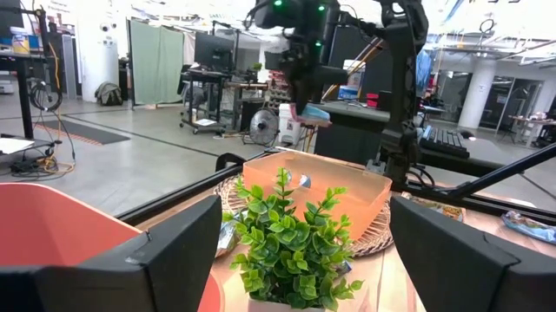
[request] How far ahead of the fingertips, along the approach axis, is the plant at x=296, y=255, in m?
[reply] 0.081
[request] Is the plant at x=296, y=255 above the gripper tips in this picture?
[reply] no
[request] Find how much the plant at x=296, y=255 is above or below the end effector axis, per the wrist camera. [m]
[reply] 0.088 down
